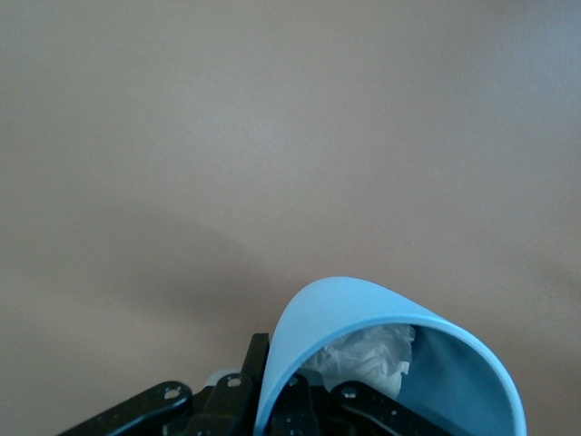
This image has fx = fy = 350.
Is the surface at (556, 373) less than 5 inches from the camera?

no

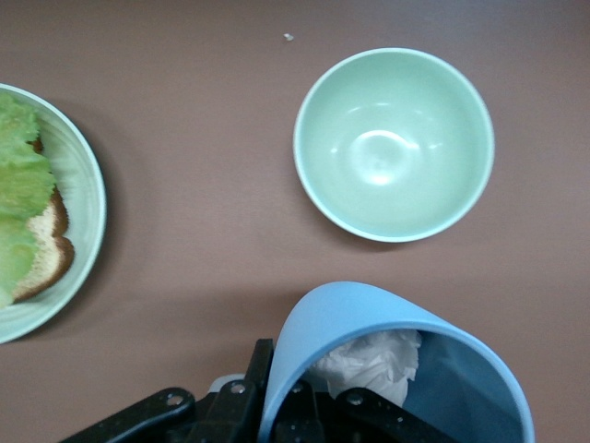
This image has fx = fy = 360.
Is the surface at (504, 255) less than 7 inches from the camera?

no

